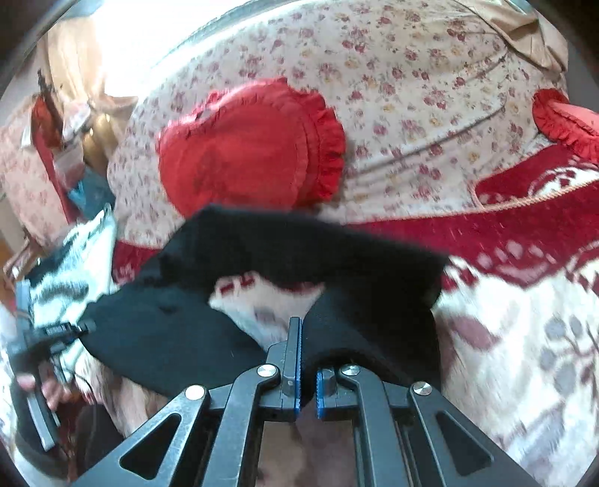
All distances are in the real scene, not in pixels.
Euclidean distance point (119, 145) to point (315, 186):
810mm
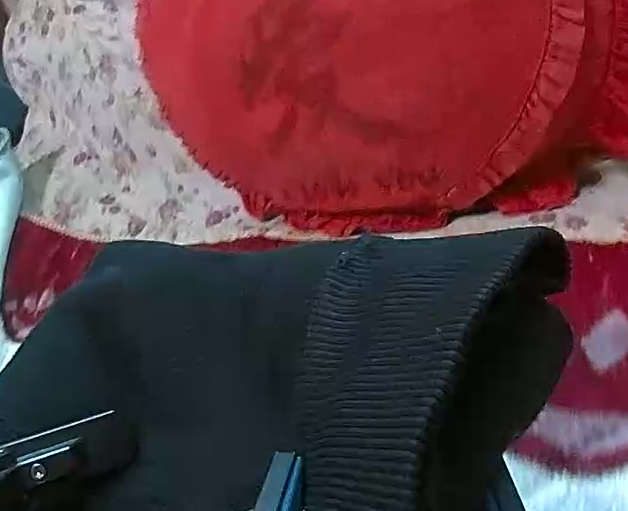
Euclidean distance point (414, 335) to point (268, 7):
311mm
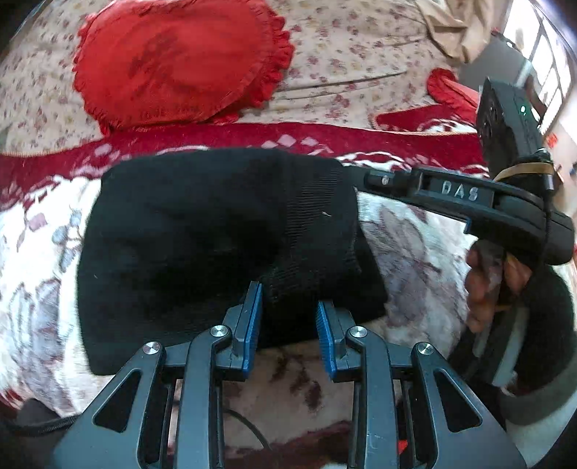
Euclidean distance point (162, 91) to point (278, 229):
343mm
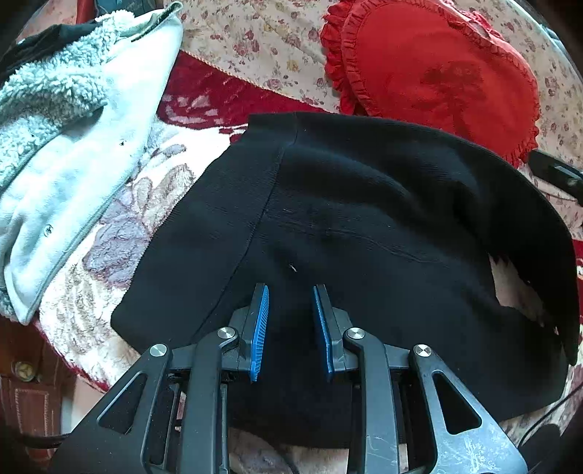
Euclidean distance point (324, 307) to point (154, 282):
103mm
